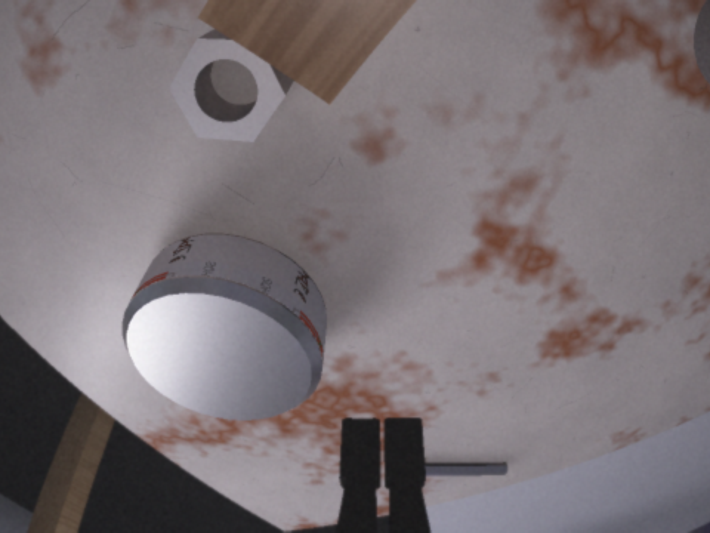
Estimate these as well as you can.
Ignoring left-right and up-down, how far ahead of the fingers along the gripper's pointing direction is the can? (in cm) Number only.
4.8
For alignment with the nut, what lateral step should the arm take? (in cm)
5.2 left
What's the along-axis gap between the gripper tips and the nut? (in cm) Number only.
7.6
